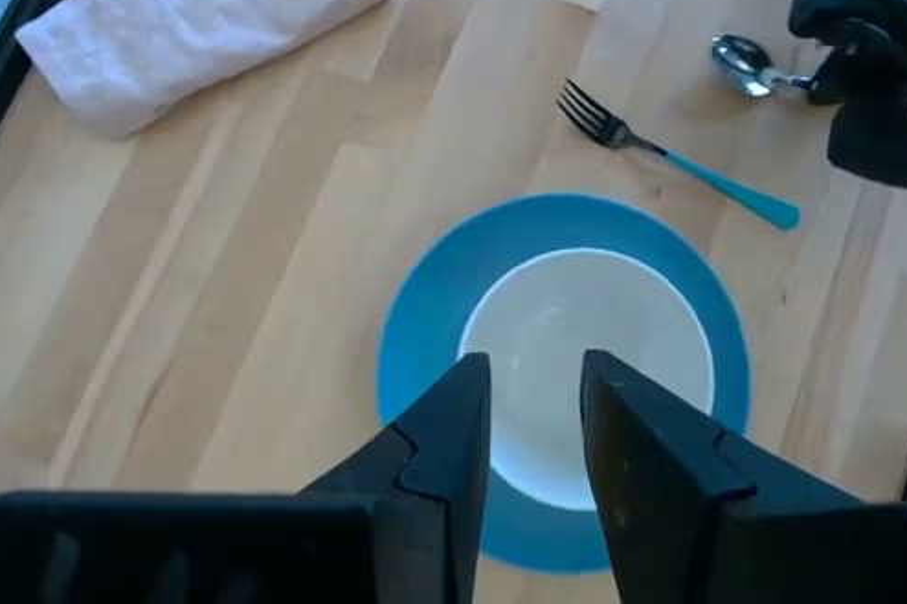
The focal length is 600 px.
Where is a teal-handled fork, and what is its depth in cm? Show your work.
Location: (606, 129)
Edge pixels: (560, 99), (791, 227)
Apparent size = √((791 - 560)² + (227 - 99)²) = 264 px
True size ≈ 20.1 cm
Depth = focal length × true size / apparent size = 600 × 20.1 / 264 = 45.7 cm
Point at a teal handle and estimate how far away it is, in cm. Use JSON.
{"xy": [770, 208], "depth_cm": 45.0}
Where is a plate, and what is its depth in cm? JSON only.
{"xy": [542, 536], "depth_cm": 39.4}
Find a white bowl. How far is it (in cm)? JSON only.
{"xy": [582, 300], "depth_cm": 40.1}
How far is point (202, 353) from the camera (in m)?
0.420
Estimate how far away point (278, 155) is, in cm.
44.4
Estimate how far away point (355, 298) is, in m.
0.430
